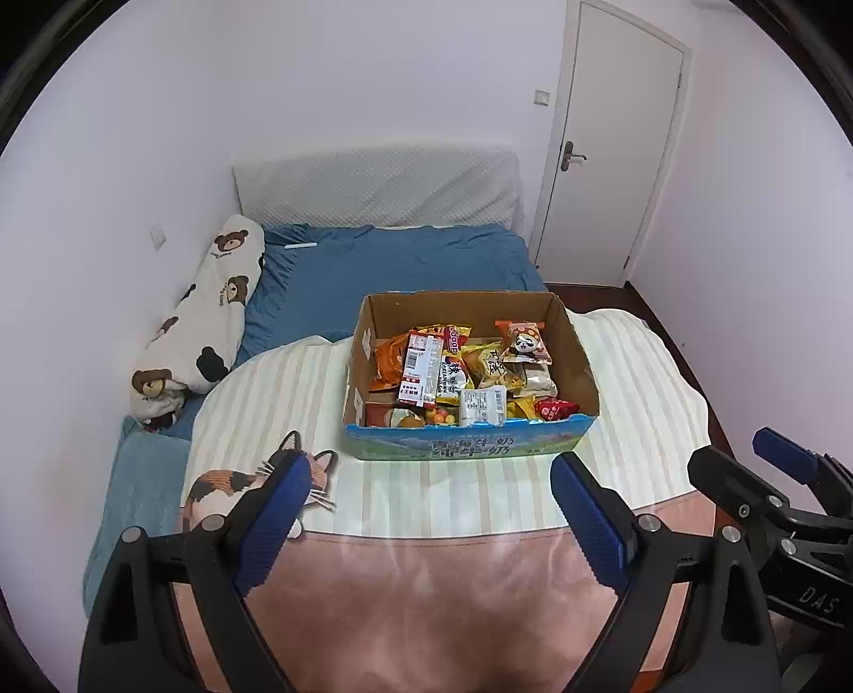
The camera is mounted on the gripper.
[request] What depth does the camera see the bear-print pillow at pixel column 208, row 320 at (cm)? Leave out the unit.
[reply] 98.3
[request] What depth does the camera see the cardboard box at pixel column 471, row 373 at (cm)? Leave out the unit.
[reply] 53.9
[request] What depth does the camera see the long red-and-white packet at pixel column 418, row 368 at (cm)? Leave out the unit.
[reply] 50.5
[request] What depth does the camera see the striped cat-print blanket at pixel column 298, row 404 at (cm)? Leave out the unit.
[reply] 49.1
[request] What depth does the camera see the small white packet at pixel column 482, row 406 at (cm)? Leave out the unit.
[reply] 45.3
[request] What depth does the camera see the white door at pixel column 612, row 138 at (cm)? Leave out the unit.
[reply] 132.4
